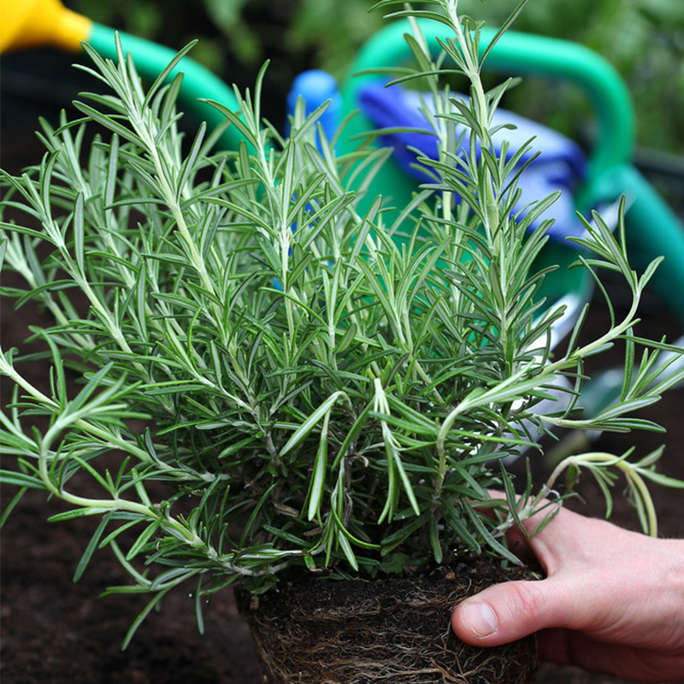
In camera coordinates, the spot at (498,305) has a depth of 53.3 cm.
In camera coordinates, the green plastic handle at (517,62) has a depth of 90.8 cm.
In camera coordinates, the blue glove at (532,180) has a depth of 88.1 cm.
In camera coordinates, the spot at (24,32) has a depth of 89.5 cm.
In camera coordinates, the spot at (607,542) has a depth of 60.8 cm.
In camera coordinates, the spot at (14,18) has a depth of 87.3 cm.
